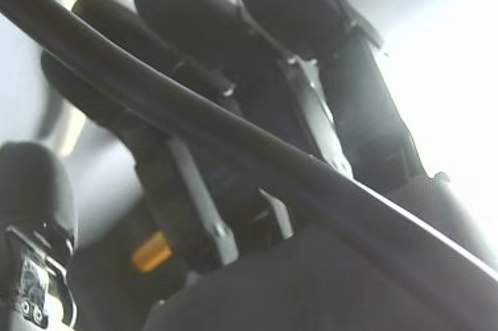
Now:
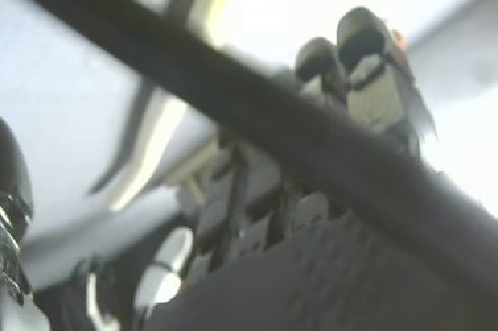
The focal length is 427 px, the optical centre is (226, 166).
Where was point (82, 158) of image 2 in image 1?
[8, 95]
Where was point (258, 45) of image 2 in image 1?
out of view
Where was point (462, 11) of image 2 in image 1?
out of view
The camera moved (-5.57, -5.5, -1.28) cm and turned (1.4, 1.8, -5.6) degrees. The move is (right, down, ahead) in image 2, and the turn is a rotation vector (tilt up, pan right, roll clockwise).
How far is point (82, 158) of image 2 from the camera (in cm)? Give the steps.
Same point in image 1: (8, 95)
Lens distortion: small
With the camera's turn undone = (8, 95) rotated by (-1.4, -1.8, 5.6) degrees = (-1, 83)
Shift in x = -1 - 82 = -83 px
Pixels from centre = -1 - 226 = -227 px
Depth = (focal length · move right - pixels from centre · move ahead) / shift = (427 · (-5.57) - (-227) · (-1.28)) / (-83) = (-2378.39 - 290.56) / (-83) = -2668.95 / (-83) = 32.2 cm
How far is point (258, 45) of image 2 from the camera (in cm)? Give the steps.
Same point in image 1: out of view, so can't triangulate
Estimated depth ≈ 28.7 cm
